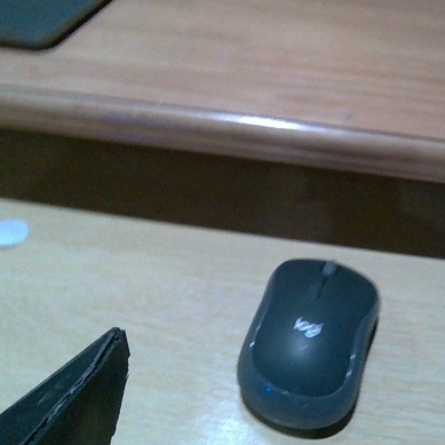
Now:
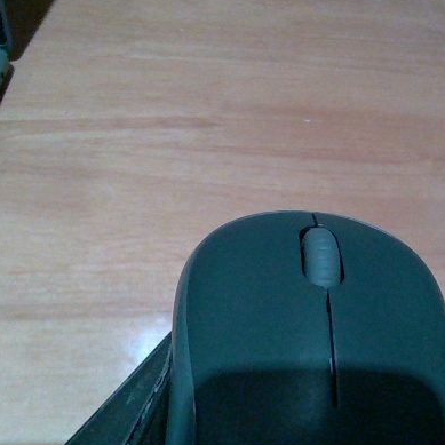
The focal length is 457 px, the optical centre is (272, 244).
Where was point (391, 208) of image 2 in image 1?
[387, 40]
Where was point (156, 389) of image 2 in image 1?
on the gripper
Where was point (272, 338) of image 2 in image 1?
moved
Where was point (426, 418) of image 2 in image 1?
on the gripper
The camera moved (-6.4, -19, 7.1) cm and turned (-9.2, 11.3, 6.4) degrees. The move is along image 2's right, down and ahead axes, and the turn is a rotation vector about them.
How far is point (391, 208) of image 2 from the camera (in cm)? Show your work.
Same point in image 1: (387, 40)
Lens distortion: small
Corrected for the turn = (387, 40) rotated by (9.2, -11.3, -6.4) degrees = (272, -56)
Shift in y = -56 - 208 = -264 px
Pixels from centre = -56 - 244 = -300 px
Depth = (focal length × move down - pixels from centre × move ahead) / shift = (457 × (-19) - (-300) × 7.1) / (-264) = (-8683 - (-2130)) / (-264) = -6553 / (-264) = 24.8 cm
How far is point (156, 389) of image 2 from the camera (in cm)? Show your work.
Same point in image 1: it moves with the camera, so can't triangulate
Depth ≈ 7.6 cm
